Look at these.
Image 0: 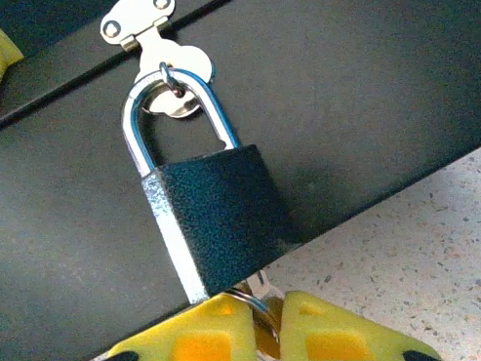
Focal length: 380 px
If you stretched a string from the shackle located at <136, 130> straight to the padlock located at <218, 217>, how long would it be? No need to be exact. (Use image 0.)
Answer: 0.04 m
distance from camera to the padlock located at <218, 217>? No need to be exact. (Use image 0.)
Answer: 0.08 m
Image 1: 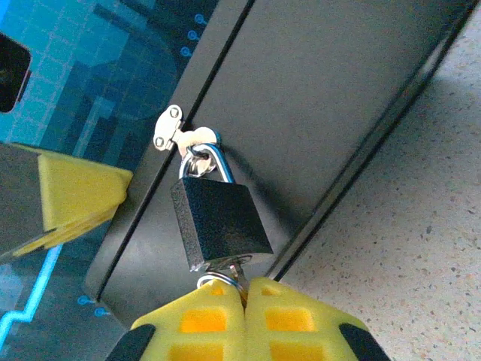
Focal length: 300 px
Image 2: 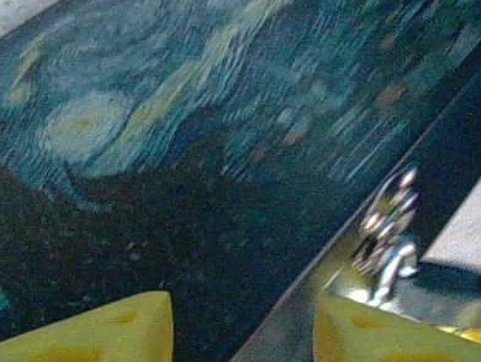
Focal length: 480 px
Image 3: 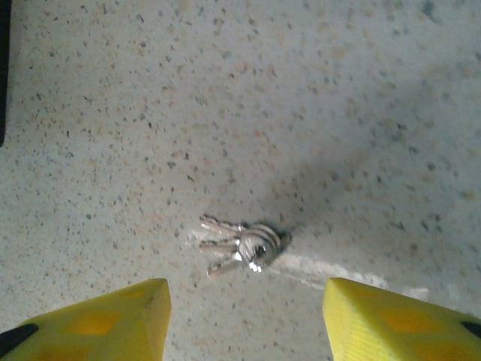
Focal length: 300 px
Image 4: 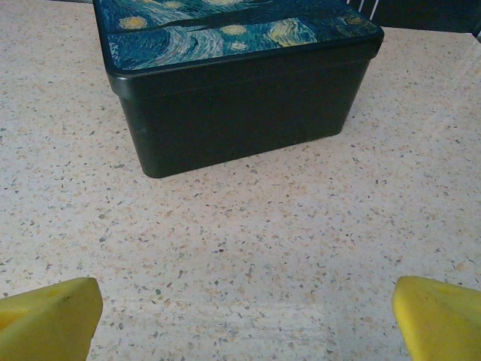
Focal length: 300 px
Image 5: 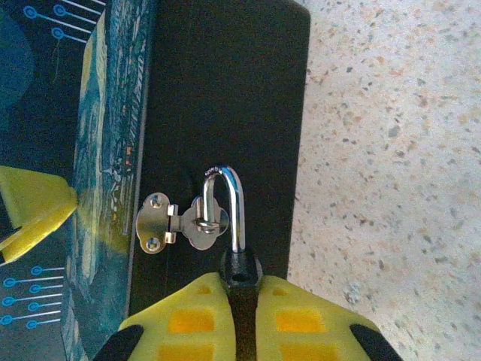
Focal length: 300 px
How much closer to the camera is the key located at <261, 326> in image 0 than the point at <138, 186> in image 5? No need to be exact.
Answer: 0.02 m
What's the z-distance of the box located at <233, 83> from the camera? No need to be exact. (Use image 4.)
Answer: 0.17 m
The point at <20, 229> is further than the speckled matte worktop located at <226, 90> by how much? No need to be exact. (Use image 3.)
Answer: 0.09 m
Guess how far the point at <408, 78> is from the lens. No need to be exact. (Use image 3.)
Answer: 0.09 m
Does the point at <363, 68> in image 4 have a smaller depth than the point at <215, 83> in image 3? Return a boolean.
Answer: false
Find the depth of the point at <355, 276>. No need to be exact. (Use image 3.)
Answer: 0.11 m
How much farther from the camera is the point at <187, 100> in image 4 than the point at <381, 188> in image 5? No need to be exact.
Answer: 0.05 m
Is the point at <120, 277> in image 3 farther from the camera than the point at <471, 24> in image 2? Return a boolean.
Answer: true
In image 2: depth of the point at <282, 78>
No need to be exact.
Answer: 0.14 m
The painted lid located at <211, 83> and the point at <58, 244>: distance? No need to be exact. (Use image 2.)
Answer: 0.06 m
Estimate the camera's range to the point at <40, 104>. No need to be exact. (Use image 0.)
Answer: 0.11 m
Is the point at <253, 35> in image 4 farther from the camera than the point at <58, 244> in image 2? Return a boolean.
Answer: true
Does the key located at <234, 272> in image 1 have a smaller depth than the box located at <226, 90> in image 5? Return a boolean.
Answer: true
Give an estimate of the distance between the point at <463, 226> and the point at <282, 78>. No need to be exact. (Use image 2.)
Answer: 0.43 m
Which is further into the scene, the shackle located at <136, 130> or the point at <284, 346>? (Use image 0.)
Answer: the shackle located at <136, 130>
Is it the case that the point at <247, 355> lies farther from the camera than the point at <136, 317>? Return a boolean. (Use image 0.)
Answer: false
